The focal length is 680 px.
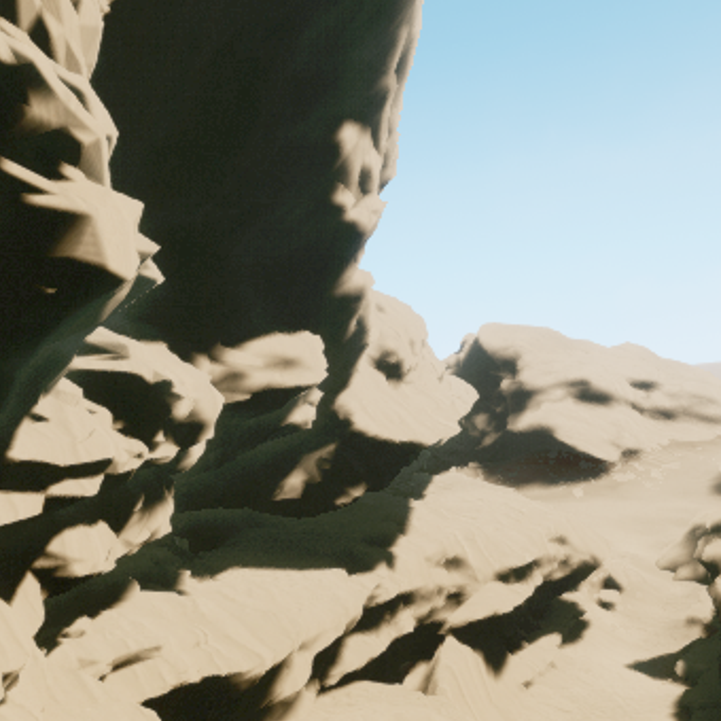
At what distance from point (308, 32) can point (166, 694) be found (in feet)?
77.6

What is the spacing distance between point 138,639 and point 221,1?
2096 cm

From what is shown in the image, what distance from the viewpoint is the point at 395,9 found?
29.3 meters

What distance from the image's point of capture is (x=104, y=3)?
1880cm

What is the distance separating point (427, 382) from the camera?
4407cm

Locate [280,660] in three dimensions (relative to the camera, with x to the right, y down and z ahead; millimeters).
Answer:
(-2596, 9992, 24357)

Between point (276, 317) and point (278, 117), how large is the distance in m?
9.61

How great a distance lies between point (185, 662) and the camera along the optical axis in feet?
66.5

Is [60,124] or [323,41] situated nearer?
[60,124]

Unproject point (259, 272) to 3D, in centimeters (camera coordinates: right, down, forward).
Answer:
(-461, -425, 3169)

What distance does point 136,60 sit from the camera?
21747mm

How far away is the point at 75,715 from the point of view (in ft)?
50.1

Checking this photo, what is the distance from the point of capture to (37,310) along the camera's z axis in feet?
36.2

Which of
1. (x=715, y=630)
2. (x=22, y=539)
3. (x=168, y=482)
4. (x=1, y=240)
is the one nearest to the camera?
(x=1, y=240)

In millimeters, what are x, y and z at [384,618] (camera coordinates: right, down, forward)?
(1278, 12035, 33623)

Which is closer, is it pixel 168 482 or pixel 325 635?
pixel 168 482

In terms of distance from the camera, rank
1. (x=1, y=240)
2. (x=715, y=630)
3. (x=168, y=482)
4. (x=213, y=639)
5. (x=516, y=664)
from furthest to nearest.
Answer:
(x=715, y=630) > (x=516, y=664) > (x=168, y=482) > (x=213, y=639) > (x=1, y=240)

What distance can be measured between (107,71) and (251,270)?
12.3 metres

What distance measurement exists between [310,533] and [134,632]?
62.8 feet

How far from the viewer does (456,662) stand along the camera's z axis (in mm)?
33416

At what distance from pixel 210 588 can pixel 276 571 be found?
5997 millimetres

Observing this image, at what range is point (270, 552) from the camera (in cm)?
3630
